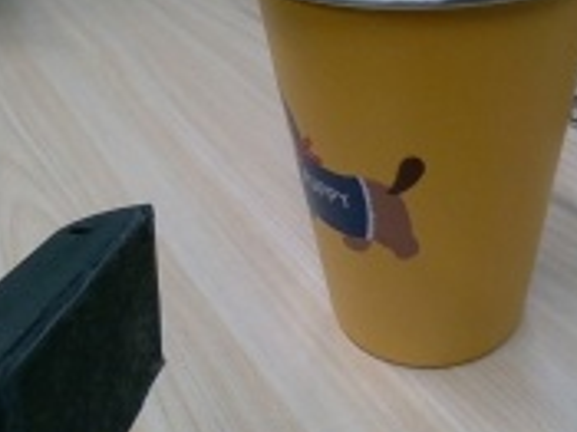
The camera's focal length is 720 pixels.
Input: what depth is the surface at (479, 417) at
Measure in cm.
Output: From the look of it, the surface at (479, 417) is 18.6 cm from the camera.
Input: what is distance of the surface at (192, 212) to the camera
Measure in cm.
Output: From where the picture was taken, the surface at (192, 212) is about 27.5 cm away.
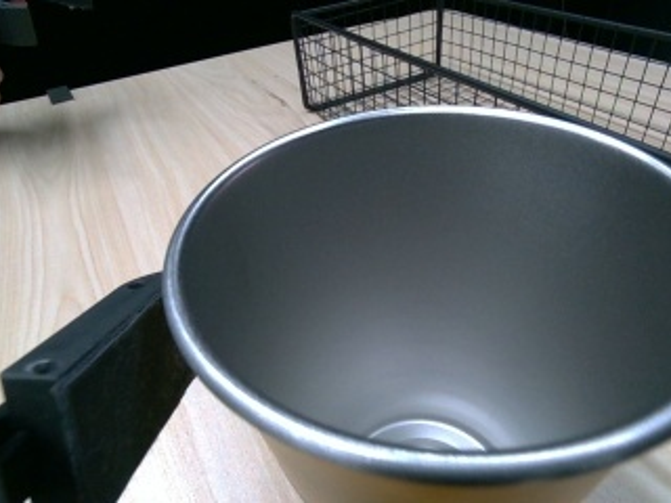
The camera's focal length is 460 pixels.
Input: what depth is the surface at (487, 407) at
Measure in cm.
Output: From the look of it, the surface at (487, 407) is 13.3 cm from the camera.
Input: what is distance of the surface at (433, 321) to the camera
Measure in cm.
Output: From where the picture was taken, the surface at (433, 321) is about 13.2 cm away.
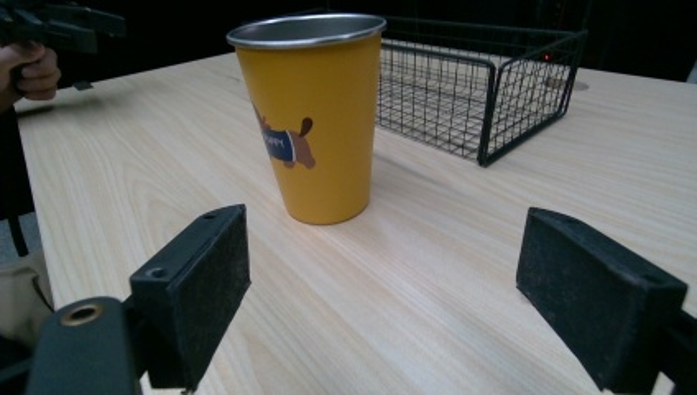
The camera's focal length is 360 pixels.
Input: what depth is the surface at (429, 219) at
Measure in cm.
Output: From the look of it, the surface at (429, 219) is 22.8 cm from the camera.
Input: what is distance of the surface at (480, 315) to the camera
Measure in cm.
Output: From where the picture was taken, the surface at (480, 315) is about 16.6 cm away.
